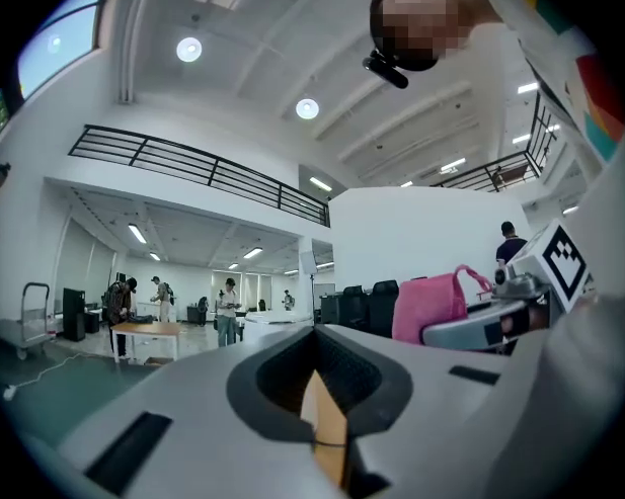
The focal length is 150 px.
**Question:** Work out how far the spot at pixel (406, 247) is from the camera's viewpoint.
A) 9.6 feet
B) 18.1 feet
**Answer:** A

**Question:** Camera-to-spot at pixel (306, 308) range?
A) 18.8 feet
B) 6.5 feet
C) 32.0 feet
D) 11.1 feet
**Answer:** D

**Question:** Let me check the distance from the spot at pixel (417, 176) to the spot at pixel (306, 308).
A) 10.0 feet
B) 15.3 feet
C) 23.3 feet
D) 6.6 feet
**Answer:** C

